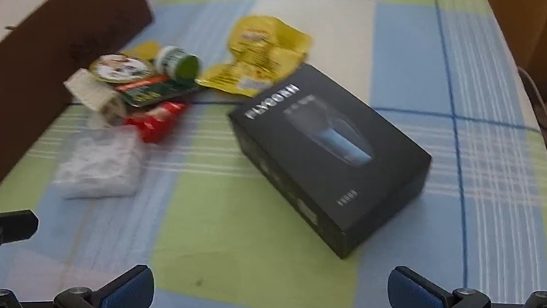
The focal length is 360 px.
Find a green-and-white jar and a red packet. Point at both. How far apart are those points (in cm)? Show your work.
Green-and-white jar: at (177, 62), depth: about 30.8 cm
Red packet: at (154, 120), depth: about 29.3 cm
Difference across the image: about 5.8 cm
Depth difference = 30.8 - 29.3 = 1.5 cm
Total distance = sqrt(difference across the image^2 + depth difference^2) = sqrt(5.8^2 + 1.5^2) = 6.0 cm
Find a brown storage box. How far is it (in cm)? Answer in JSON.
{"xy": [32, 76], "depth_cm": 31.0}
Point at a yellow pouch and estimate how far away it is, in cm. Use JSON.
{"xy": [260, 49], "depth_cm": 32.7}
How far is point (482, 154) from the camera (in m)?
0.260
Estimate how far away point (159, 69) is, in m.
0.321
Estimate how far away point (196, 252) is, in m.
0.254
